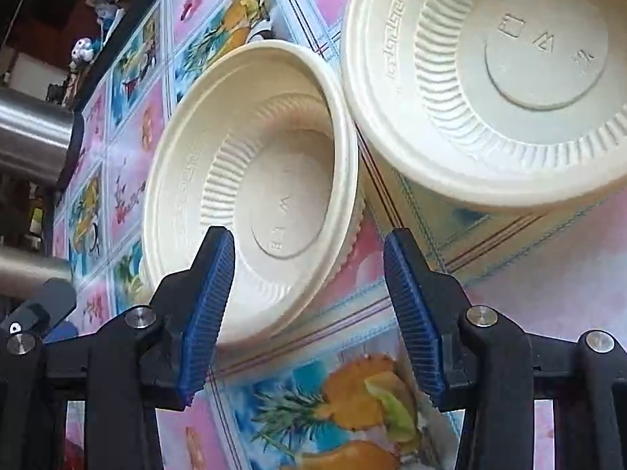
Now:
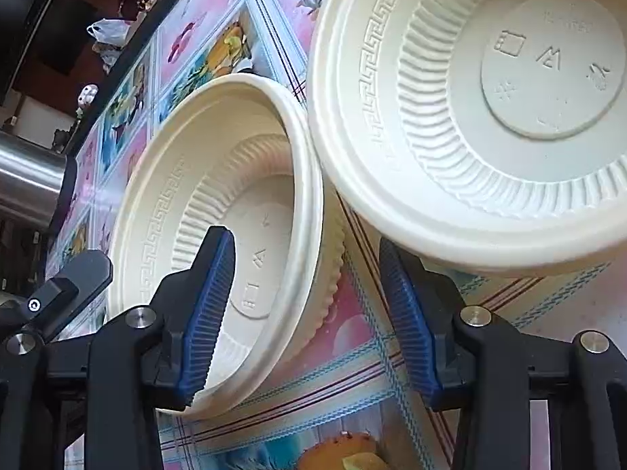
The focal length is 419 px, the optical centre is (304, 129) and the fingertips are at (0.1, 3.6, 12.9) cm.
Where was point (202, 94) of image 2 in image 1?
[234, 56]
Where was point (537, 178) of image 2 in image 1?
[530, 141]
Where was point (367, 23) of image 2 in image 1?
[390, 1]
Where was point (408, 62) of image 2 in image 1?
[423, 36]
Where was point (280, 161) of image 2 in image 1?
[304, 117]
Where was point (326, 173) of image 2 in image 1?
[358, 128]
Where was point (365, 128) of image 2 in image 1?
[389, 91]
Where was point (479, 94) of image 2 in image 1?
[483, 68]
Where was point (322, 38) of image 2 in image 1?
[353, 13]
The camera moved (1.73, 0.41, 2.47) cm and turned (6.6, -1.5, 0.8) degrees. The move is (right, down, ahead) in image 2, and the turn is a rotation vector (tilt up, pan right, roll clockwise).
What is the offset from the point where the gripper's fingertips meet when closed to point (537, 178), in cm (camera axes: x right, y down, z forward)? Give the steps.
Same point in image 1: (530, 141)
Lens distortion: large, but it has little effect on this depth
Without the rotation = (530, 141) rotated by (-6.6, 1.5, -0.8) degrees = (547, 187)
Disparity in x = 547 - 537 = 10 px
Pixels from centre = 547 - 304 = 243 px
Depth = (focal length · move right - pixels from centre · move ahead) / disparity = (419 · 1.73 - 243 · 2.47) / 10 = (724.87 - 600.21) / 10 = 124.66 / 10 = 12.5 cm
Right of the camera ≈ 7.9 cm
Down from the camera ≈ 1.7 cm
From the fingertips = (right, down, depth) - fingertips = (7.9, 1.7, 12.5) - (0.1, 3.6, 12.9) = (7.8, -1.9, -0.4) cm
Would closing now pinch that exact spot? no
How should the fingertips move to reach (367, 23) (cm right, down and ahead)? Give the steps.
Same point in image 1: (390, 1)
Lens distortion: small
Without the rotation = (390, 1) rotated by (-6.6, 1.5, -0.8) degrees = (398, 50)
Disparity in x = 398 - 367 = 31 px
Pixels from centre = 398 - 304 = 94 px
Depth = (focal length · move right - pixels from centre · move ahead) / disparity = (419 · 1.73 - 94 · 2.47) / 31 = (724.87 - 232.18) / 31 = 492.69 / 31 = 15.9 cm
Right of the camera = (x - centre x) · depth / focal length = (367 - 304) · 15.9 / 419 = 2.4 cm
Down from the camera = (y - centre y) · depth / focal length = (23 - 129) · 15.9 / 419 = -4.0 cm
From the fingertips = (right, down, depth) - fingertips = (2.4, -4.0, 15.9) - (0.1, 3.6, 12.9) = (2.3, -7.6, 3.0) cm
Would closing now pinch that exact spot? no
